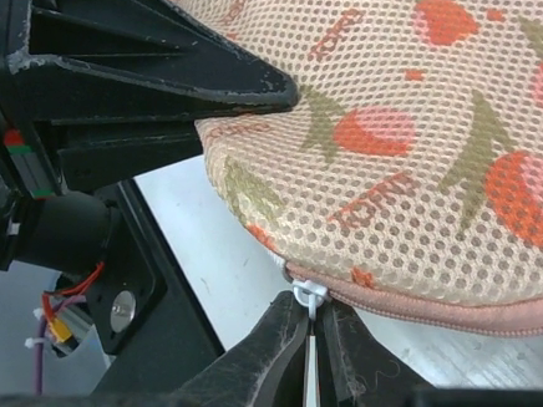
Comparing how far the spot at pixel (0, 286) and the laundry bag @ (508, 103) are from the camera, the nearer is the laundry bag @ (508, 103).
Checking the spot at pixel (421, 181) against the spot at pixel (196, 132), the one with less depth is the spot at pixel (421, 181).
Between the spot at pixel (183, 142) and the spot at pixel (105, 210), the one that lies farther from the camera is the spot at pixel (105, 210).
Measured from the camera, the spot at pixel (495, 366) is 19.7 cm away.
Looking through the camera, the spot at pixel (142, 325) is about 37.6 cm away.
The distance from the spot at pixel (0, 286) to the laundry bag @ (508, 103) is 56.1 cm.
